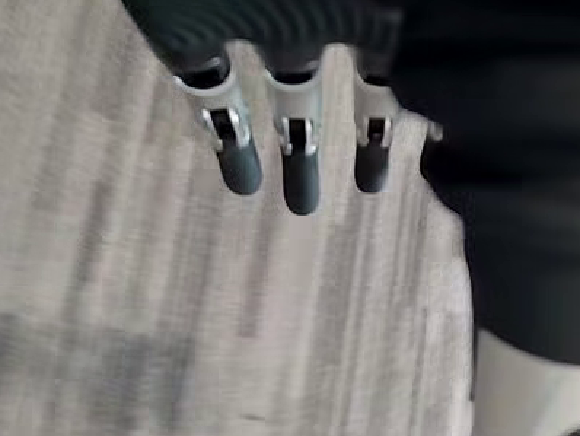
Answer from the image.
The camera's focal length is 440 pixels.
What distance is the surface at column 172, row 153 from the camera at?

63 centimetres.

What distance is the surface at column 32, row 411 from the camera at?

53 centimetres.

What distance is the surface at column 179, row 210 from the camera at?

62 centimetres.

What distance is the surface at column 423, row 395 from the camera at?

69 centimetres.

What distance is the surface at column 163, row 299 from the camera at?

59 centimetres.

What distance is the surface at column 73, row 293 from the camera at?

57 centimetres.

